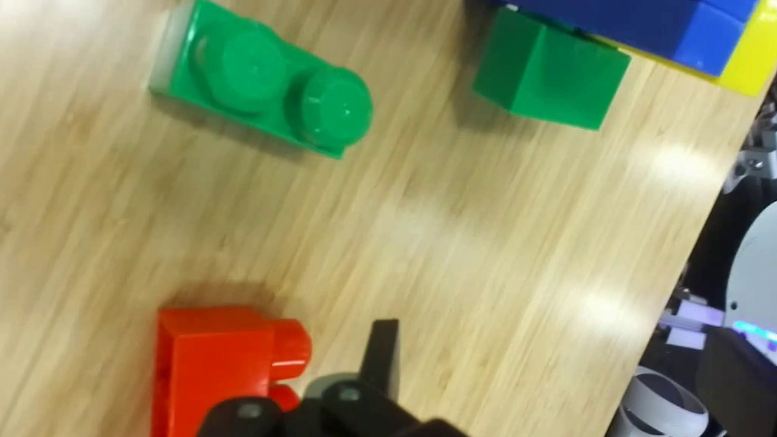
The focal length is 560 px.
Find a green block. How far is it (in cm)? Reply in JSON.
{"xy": [550, 73], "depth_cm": 24.2}
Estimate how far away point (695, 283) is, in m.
0.57
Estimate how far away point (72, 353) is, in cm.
20.7
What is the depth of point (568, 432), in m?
0.42
